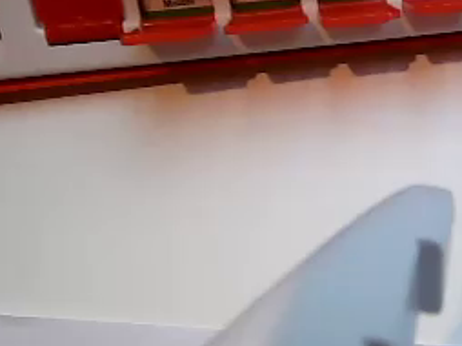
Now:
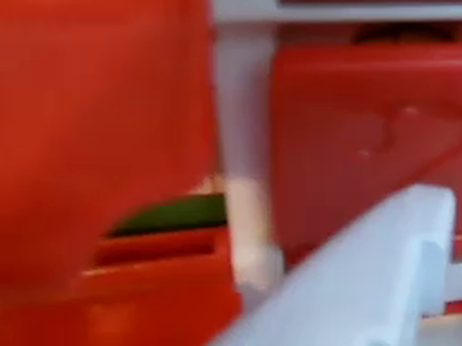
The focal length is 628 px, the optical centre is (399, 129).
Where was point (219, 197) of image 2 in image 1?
out of view
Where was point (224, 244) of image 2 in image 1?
out of view
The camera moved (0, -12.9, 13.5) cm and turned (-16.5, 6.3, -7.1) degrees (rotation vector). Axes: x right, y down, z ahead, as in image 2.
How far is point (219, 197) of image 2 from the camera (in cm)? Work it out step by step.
Same point in image 1: out of view, so can't triangulate
Depth by eye ~ 7.8 cm
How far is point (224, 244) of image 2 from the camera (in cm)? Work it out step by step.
Same point in image 1: out of view, so can't triangulate
Depth by eye ~ 7.6 cm
